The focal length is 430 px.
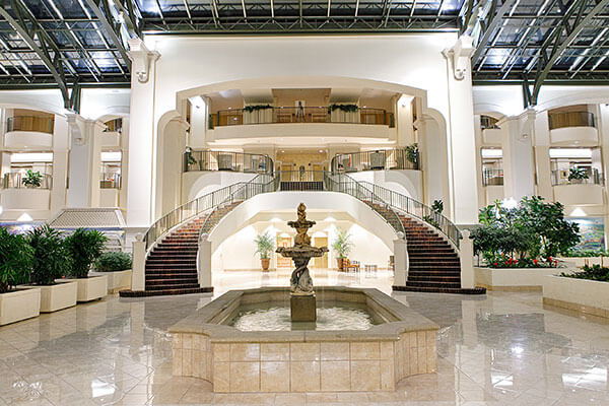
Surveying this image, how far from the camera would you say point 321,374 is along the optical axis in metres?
4.07

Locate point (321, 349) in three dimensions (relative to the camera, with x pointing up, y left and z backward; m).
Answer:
(-1.38, -0.16, -4.08)

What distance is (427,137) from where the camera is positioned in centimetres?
1916

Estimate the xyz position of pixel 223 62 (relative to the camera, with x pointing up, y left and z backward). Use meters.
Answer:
(5.06, 2.90, -15.54)

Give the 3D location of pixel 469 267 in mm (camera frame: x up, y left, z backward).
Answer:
(-1819, -4656, -12195)

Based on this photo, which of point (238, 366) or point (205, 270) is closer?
point (238, 366)

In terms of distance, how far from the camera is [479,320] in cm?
790

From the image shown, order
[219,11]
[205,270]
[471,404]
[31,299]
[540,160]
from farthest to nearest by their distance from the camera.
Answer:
[540,160] > [219,11] > [205,270] > [31,299] > [471,404]

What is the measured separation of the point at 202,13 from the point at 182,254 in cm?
843

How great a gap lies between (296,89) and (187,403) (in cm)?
2329

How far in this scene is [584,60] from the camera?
56.7ft

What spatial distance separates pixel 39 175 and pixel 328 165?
1486cm

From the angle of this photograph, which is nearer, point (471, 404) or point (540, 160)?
point (471, 404)

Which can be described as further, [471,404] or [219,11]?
[219,11]

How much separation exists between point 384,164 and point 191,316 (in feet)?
54.3

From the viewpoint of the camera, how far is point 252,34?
15234 millimetres

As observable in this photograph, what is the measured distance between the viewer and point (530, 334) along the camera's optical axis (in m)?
6.64

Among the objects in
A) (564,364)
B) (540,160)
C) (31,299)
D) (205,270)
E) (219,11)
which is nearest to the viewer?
(564,364)

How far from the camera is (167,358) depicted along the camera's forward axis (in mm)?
5352

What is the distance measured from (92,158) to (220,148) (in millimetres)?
8218

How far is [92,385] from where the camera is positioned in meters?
4.35

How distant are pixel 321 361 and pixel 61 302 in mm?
7668

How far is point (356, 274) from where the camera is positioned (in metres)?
19.6
